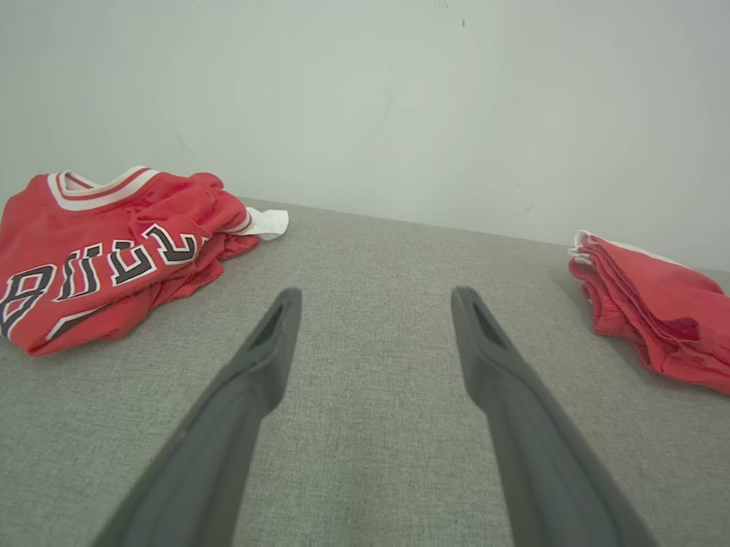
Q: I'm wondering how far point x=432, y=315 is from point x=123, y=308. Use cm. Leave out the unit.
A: 21.5
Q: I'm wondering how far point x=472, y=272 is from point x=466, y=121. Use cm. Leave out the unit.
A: 32.5
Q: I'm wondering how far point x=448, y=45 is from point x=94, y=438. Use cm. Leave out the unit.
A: 60.2
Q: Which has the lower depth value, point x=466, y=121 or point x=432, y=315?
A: point x=432, y=315
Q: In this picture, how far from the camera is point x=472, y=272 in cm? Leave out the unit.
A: 36.4
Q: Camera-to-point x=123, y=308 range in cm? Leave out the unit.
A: 23.3
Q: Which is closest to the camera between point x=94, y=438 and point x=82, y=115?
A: point x=94, y=438
